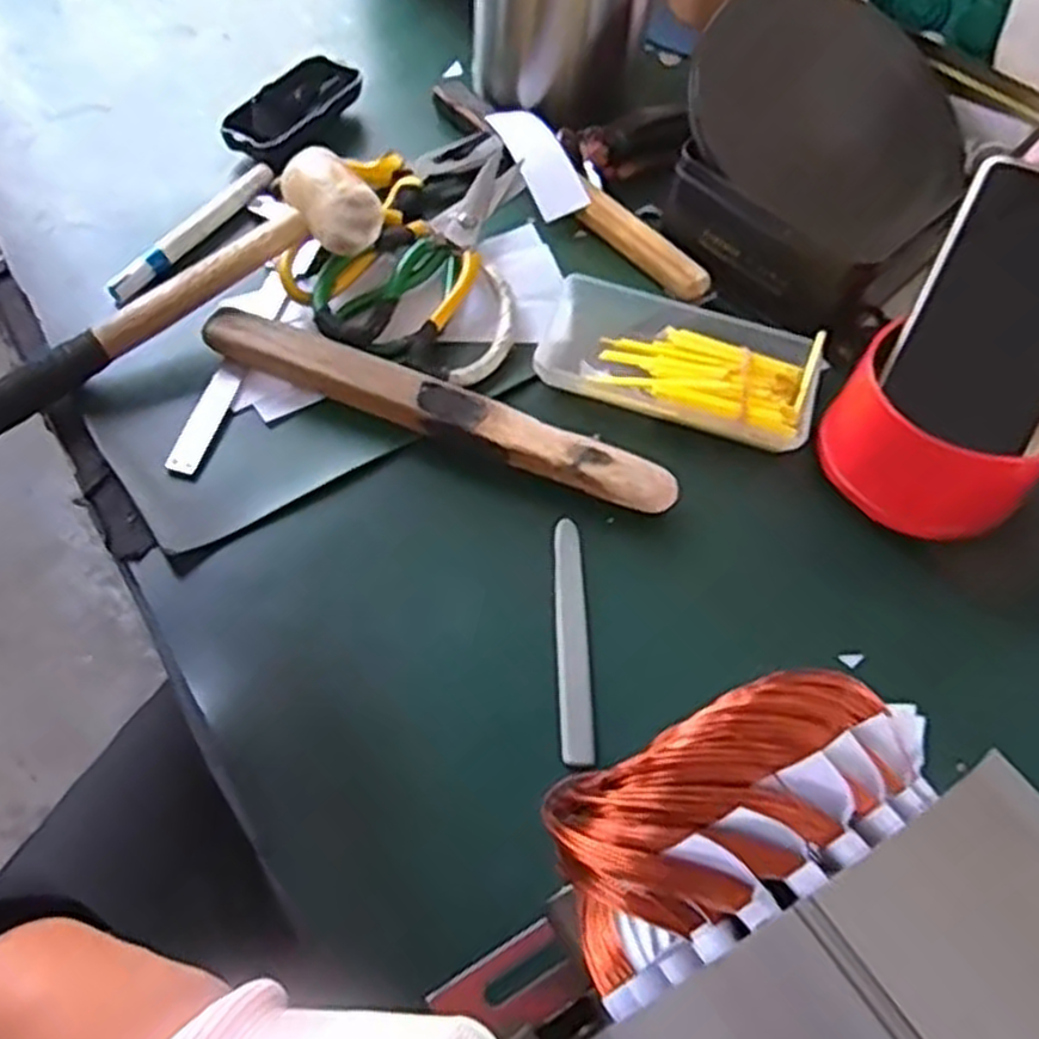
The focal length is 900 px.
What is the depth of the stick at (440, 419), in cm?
49.6
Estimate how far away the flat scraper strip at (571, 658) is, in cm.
44.1
